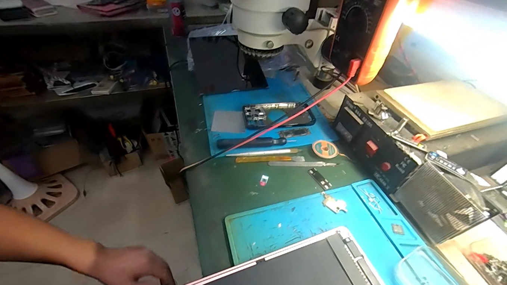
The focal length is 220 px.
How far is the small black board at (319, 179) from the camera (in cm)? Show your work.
Opposite edges: (310, 168), (329, 189)
Physical span parallel to the image plane ≈ 4.6 cm
Apparent span = √((329 - 310)² + (189 - 168)²) = 28 px
Depth = focal length × physical span / apparent span = 220 × 4.6 / 28 = 36.1 cm
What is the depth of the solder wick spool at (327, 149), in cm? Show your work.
Opposite edges: (311, 144), (338, 154)
Physical span parallel to the image plane ≈ 5.2 cm
Apparent span = √((338 - 311)² + (154 - 144)²) = 29 px
Depth = focal length × physical span / apparent span = 220 × 5.2 / 29 = 39.4 cm
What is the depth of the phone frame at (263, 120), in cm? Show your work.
Opposite edges: (244, 117), (312, 112)
Physical span parallel to the image plane ≈ 14.4 cm
Apparent span = √((312 - 244)² + (117 - 112)²) = 68 px
Depth = focal length × physical span / apparent span = 220 × 14.4 / 68 = 46.6 cm
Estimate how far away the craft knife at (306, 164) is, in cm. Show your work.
Opposite edges: (268, 164), (337, 164)
Physical span parallel to the image plane ≈ 12.0 cm
Apparent span = 337 - 268 = 69 px
Depth = focal length × physical span / apparent span = 220 × 12.0 / 69 = 38.3 cm
